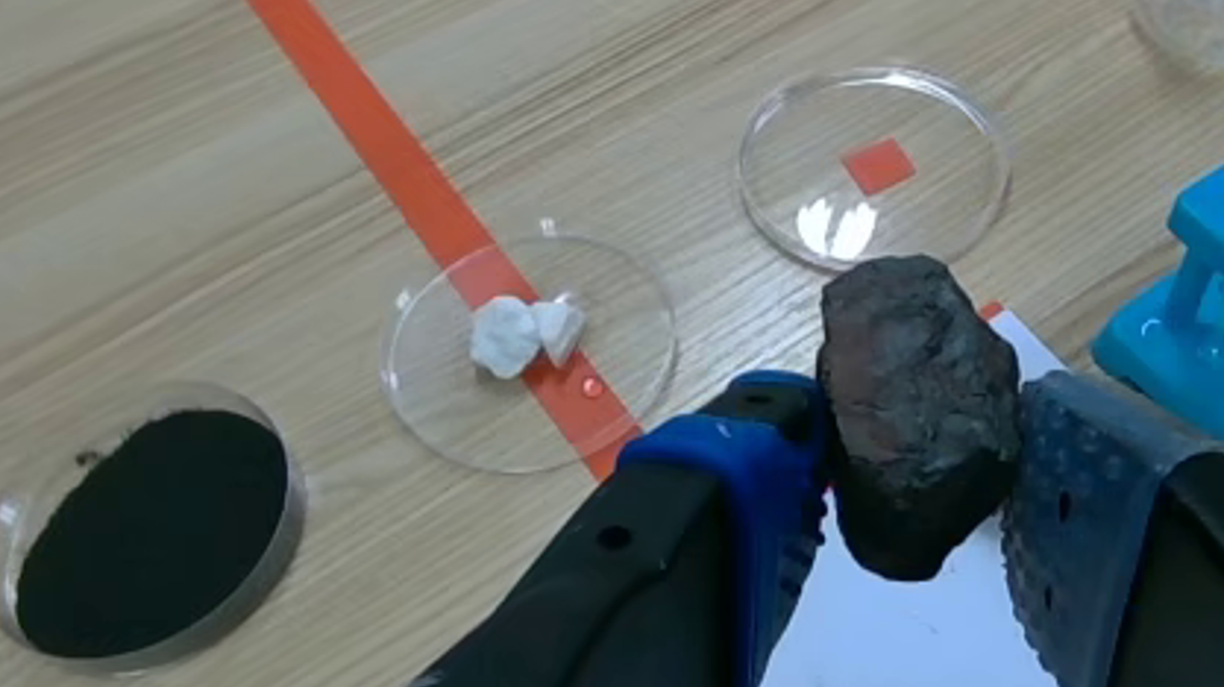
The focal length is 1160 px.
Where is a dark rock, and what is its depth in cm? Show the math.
Pixel: (917, 380)
Opposite edges: (901, 259), (945, 558)
Size in pixels = √((945 − 901)² + (558 − 259)²) = 302 px
Actual size ≈ 3.9 cm
Depth = focal length × actual size ÷ size in pixels = 1160 × 3.9 ÷ 302 = 15.0 cm
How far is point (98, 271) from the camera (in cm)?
38.5
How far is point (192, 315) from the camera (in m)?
0.374
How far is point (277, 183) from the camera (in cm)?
40.2
